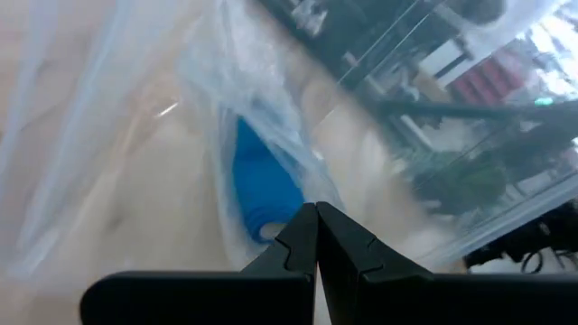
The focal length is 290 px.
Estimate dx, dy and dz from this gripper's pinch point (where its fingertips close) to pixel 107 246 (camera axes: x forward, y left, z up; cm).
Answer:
(3.8, 10.4, -2.2)

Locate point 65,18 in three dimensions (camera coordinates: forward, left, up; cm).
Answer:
(20.2, 15.8, 10.2)

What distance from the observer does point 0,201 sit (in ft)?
0.425

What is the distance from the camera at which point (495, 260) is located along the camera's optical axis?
0.681m

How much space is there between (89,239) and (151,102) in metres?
0.108

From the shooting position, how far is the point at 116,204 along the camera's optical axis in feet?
0.530

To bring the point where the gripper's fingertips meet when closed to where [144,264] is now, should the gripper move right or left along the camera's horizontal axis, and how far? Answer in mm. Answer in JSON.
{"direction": "left", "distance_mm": 89}

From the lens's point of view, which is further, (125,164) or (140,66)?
(140,66)

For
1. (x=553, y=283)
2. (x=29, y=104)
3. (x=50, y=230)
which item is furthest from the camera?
(x=29, y=104)

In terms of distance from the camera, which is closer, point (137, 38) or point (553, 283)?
point (553, 283)

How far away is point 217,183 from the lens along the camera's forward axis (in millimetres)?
216

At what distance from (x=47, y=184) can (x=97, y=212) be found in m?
0.026

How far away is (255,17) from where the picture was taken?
1.374ft

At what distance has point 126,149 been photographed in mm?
182

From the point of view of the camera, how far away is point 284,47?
43.8cm

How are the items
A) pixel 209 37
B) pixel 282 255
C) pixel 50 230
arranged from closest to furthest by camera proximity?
pixel 282 255
pixel 50 230
pixel 209 37

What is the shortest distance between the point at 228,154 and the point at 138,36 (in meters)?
0.126

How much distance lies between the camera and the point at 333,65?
49.9 cm

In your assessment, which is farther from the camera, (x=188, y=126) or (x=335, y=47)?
(x=335, y=47)

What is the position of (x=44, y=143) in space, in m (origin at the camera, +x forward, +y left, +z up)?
(0.153, 0.131, 0.011)

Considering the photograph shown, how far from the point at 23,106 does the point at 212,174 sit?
11.3 cm

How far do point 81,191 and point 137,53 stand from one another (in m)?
0.128

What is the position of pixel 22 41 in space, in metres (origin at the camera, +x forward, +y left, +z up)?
(0.174, 0.161, 0.074)

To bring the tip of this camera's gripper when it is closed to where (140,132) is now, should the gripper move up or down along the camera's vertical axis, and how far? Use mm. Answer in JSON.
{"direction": "up", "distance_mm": 41}

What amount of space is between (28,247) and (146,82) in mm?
137

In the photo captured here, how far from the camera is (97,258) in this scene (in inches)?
5.59

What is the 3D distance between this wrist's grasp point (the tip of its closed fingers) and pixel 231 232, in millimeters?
110
